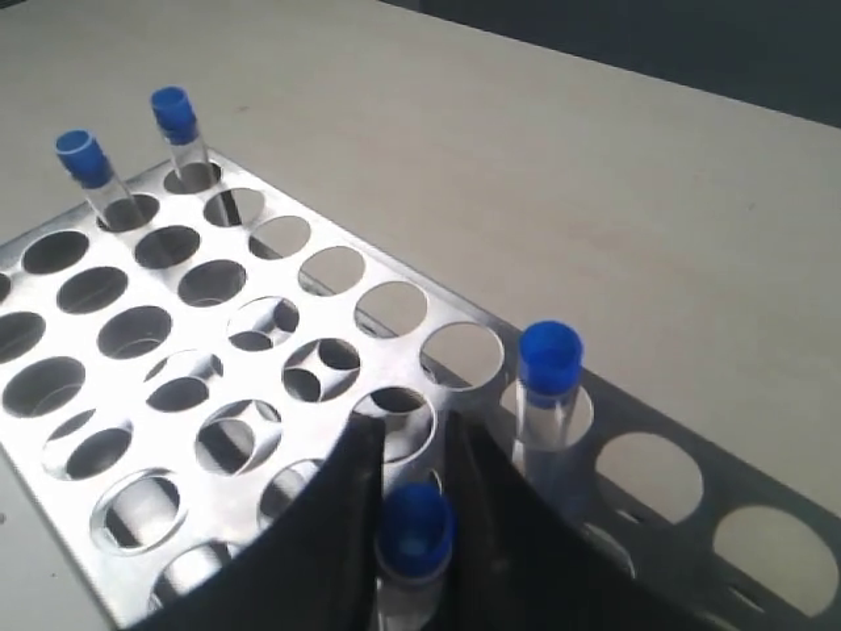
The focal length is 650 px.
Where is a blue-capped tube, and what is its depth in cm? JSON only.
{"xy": [80, 151], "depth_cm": 18.7}
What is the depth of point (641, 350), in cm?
27.1
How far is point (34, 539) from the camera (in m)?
0.233
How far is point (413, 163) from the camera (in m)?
0.390
